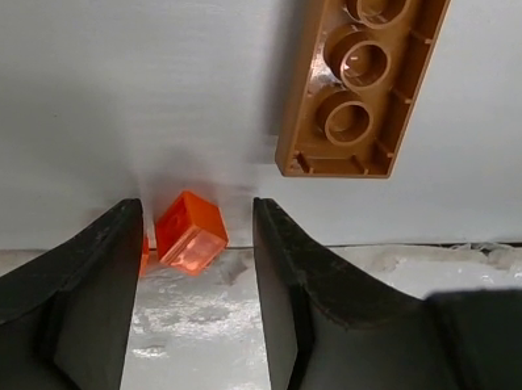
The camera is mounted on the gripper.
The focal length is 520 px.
Q: Scanning the photo bottom row first and moving up, which gets encountered later, the tiny orange-red lego @ column 191, row 231 or the upside-down brown lego @ column 367, row 53? Answer in JSON.
A: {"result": "the upside-down brown lego"}
Q: Suppose the picture is reflected across a vertical line. Would the tiny orange-red lego @ column 191, row 231 then sit to the left or right of the upside-down brown lego @ column 367, row 53? Answer in JSON.
A: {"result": "right"}
